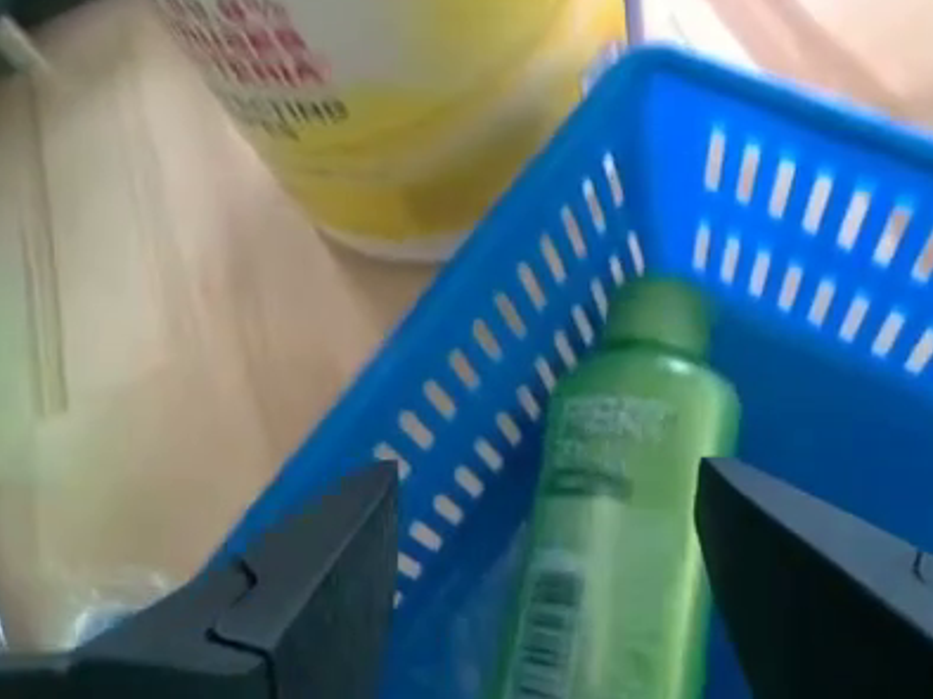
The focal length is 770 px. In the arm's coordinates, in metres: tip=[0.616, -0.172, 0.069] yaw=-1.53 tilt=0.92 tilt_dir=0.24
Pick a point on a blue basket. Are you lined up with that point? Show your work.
Blue basket: at (903, 332)
Going straight down, the gripper lands at: (583, 529)
Offset right in the picture ≈ 0.058 m
Offset up in the picture ≈ 0.033 m
Picture right, in the arm's axes = (cos(yaw), sin(yaw)) = (cos(-1.53), sin(-1.53)) = (0.041, -0.999)
Picture up, in the arm's axes = (-sin(yaw), cos(yaw)) = (0.999, 0.041)
Move = offset right × picture right + offset up × picture up = 0.058 × (0.041, -0.999) + 0.033 × (0.999, 0.041) = (0.035, -0.057) m
Target = tip + move = (0.616, -0.172) + (0.035, -0.057) = (0.651, -0.229) m
Length of the move = √(0.035² + (-0.057)²) = 0.067 m
Lined up (within 0.02 m)? 0.067 ≥ 0.02, so no
